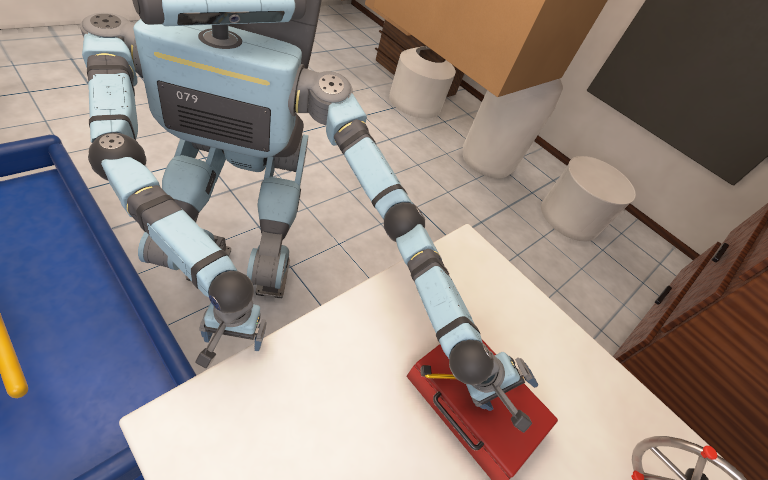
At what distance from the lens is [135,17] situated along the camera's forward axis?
3.131 m

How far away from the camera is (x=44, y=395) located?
1.243 meters

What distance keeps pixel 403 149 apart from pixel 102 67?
83.50 inches

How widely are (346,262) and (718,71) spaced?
2.396 metres

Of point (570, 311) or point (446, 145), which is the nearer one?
point (570, 311)

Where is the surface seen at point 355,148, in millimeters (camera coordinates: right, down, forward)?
(-73, -233, 1055)

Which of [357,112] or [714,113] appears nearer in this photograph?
[357,112]

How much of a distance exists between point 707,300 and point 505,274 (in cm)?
87.8

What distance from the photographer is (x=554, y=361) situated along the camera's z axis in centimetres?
107.3

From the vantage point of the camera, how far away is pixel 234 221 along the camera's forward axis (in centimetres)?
213.4

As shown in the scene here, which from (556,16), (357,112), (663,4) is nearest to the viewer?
(357,112)

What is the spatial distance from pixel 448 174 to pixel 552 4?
4.192 ft

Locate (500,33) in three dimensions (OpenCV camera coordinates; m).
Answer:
(0.516, -0.914, 1.832)

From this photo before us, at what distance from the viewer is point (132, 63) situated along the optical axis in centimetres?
101.7

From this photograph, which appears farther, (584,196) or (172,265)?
(584,196)

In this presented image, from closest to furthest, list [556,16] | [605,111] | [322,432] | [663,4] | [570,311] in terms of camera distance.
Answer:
[322,432], [556,16], [570,311], [663,4], [605,111]

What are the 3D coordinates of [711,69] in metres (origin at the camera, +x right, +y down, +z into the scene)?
(1.902, -0.990, 2.404)

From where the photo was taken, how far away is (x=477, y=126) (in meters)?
2.786

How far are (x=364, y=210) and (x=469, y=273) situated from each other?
51.06 inches

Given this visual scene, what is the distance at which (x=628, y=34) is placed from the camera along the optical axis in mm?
2639

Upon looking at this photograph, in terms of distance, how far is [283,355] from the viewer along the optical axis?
91.0 centimetres

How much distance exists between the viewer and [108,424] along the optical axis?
1.234 meters

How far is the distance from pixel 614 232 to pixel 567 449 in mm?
2338
